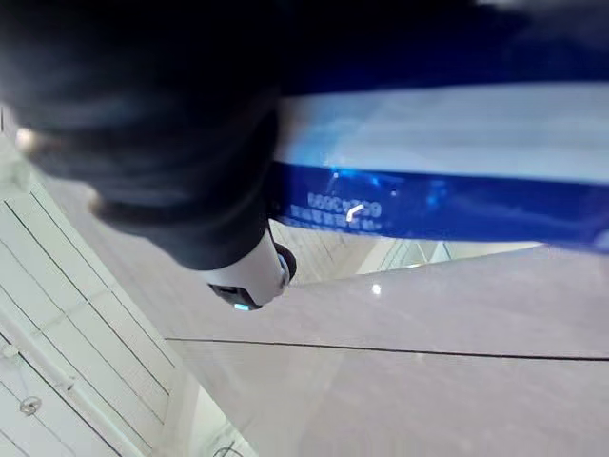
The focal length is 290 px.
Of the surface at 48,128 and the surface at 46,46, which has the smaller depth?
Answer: the surface at 46,46
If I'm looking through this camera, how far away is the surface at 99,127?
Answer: about 12.7cm
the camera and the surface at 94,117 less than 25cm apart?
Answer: yep
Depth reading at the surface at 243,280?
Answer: about 23.5cm
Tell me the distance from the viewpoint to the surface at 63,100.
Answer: about 11.8cm
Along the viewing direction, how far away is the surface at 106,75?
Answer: about 11.2cm
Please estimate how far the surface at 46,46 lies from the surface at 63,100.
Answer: about 2.1cm
